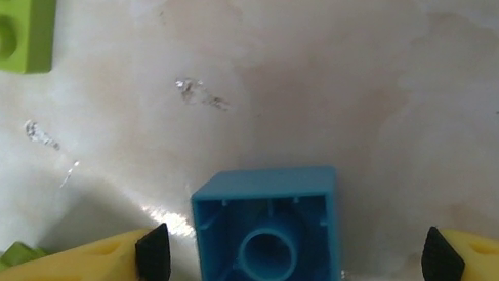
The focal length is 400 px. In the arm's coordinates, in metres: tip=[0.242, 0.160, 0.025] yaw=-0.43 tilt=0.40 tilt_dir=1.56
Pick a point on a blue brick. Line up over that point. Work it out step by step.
Blue brick: at (266, 256)
Going straight down, the gripper lands at: (296, 244)
Gap right in the image ≈ -0.008 m
Gap up in the image ≈ -0.006 m
Image right, in the arm's axes = (cos(yaw), sin(yaw)) = (cos(-0.43), sin(-0.43)) = (0.909, -0.417)
Image up, in the arm's axes = (-sin(yaw), cos(yaw)) = (0.417, 0.909)
Move = gap right · image right + gap up · image up = -0.008 · (0.909, -0.417) + (-0.006) · (0.417, 0.909) = (-0.010, -0.002) m
Target = tip + move = (0.242, 0.160) + (-0.010, -0.002) = (0.232, 0.158) m
Length of the move = √((-0.010)² + (-0.002)²) = 0.010 m
Lined up before the move (within 0.02 m)? 0.010 < 0.02, so yes
